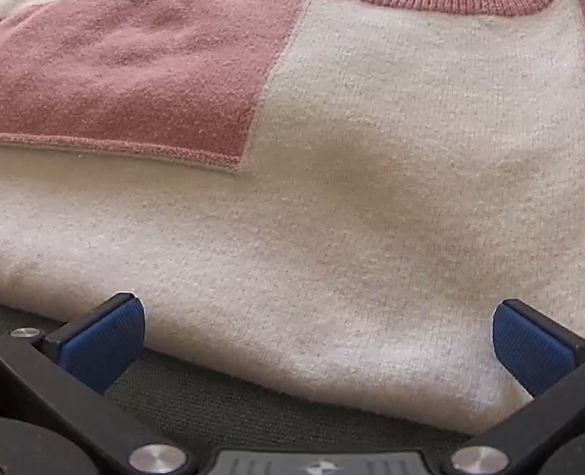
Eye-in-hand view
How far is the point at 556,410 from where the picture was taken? about 2.7 in
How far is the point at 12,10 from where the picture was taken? about 12.3 in
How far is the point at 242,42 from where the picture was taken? about 9.1 in
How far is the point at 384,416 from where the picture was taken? about 5.9 in
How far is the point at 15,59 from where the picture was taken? about 10.3 in
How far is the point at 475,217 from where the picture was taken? about 6.1 in
